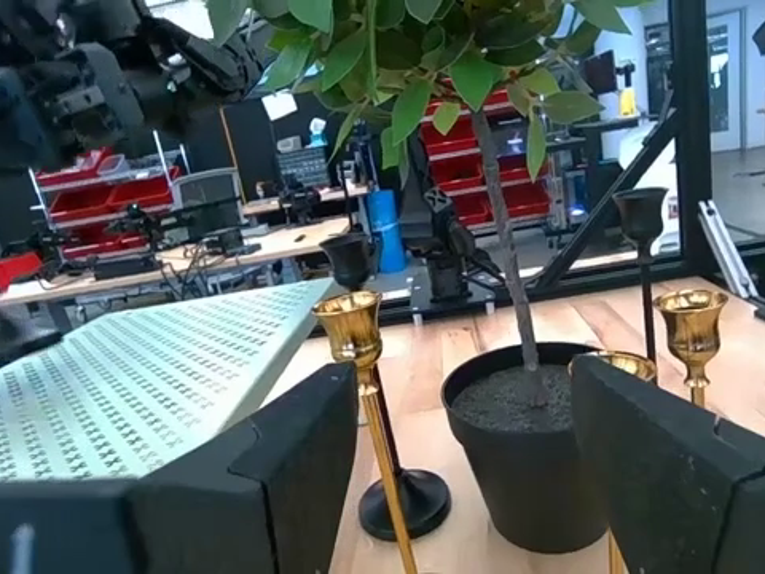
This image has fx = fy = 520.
Compared to the black plant pot at <529, 469>, is the gold candle stick holder at <689, 308> down or up on screen? Answer: up
Determine whether the gripper fingers lie to the left or right of the black plant pot at <529, 469> in image coordinates. Answer: left
Does the black plant pot at <529, 469> appear to the left or to the right of the gold candle stick holder at <689, 308> in the frame? Answer: left
Which direction on screen, down or up, brings the gold candle stick holder at <689, 308> to the black holder at <638, 201>? Answer: up
Along the horizontal axis, is the gripper to the left of the black holder at <638, 201>? Answer: yes
